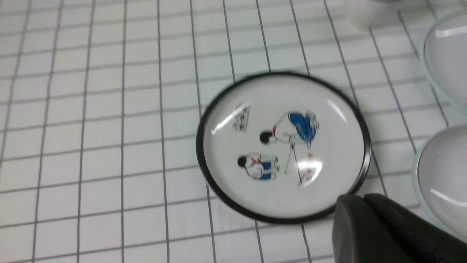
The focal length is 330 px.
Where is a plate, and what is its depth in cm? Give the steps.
Pixel: (284, 147)
Edge pixels: (196, 147), (370, 147)
Apparent size = 370 - 196 = 174 px
True size ≈ 19.5 cm
Distance from the camera = focal length * true size / apparent size = 330 * 19.5 / 174 = 37.0 cm
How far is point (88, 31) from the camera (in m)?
0.47
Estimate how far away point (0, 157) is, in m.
0.39
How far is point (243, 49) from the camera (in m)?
0.46
